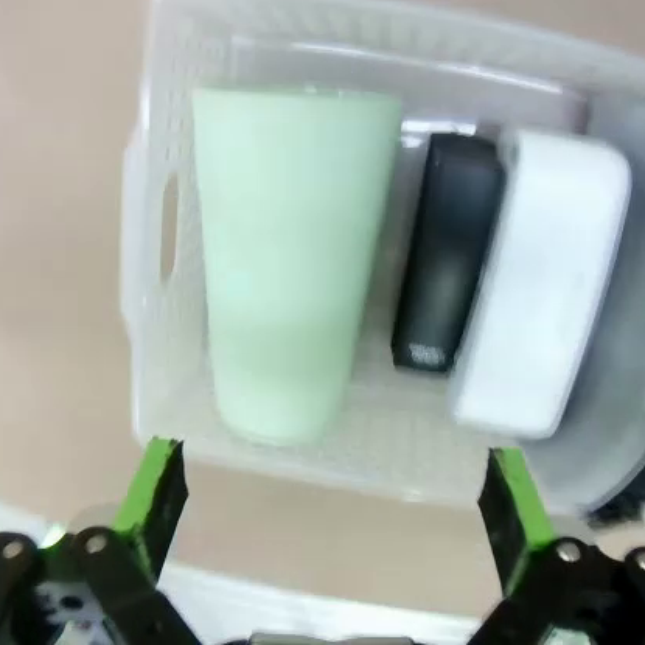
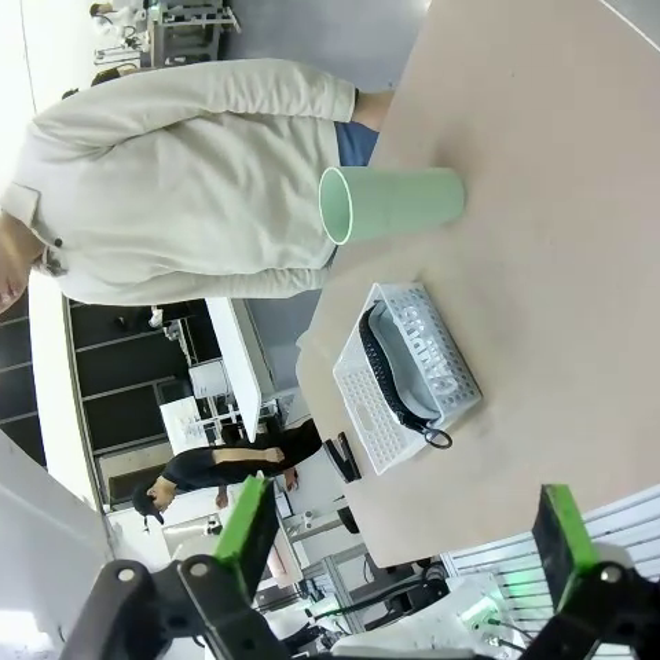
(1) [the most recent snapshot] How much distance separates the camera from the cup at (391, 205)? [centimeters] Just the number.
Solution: 48.6
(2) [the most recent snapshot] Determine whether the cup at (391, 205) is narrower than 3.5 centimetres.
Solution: No
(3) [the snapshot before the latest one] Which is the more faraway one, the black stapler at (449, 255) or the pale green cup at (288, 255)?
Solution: black stapler
